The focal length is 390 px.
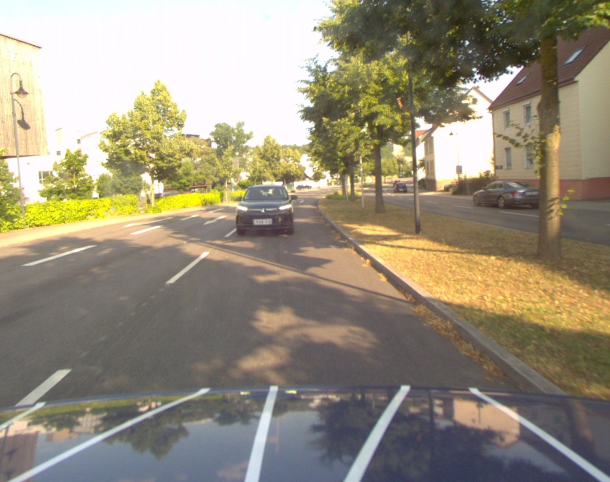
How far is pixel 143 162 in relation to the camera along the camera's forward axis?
2289 centimetres

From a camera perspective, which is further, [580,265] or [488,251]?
[488,251]

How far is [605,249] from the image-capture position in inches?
371

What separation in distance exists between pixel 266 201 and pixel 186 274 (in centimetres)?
617

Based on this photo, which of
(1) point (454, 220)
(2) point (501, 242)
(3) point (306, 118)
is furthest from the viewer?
(3) point (306, 118)

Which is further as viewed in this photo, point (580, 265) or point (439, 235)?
point (439, 235)

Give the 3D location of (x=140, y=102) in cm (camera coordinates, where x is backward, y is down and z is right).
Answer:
(-2300, -878, -1059)

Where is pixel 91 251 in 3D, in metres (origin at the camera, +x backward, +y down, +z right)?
(-10.55, 0.29, -6.04)

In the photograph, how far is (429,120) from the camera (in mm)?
16190

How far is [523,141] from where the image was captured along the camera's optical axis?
6124 mm

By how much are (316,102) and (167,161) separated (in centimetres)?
1180

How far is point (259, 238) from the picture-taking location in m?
12.5

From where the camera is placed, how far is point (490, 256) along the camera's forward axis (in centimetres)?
805

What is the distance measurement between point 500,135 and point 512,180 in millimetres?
3717

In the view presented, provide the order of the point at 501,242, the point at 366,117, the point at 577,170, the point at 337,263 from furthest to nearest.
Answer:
the point at 577,170
the point at 366,117
the point at 501,242
the point at 337,263

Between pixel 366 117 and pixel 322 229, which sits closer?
pixel 366 117

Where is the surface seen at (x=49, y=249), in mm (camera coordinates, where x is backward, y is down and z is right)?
(-11449, 246, -7905)

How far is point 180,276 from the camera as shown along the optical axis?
739cm

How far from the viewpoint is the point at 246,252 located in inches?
384

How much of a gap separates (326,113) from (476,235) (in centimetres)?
837

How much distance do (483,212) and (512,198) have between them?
144 cm

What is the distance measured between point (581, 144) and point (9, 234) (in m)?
28.8

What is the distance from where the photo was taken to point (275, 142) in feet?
195
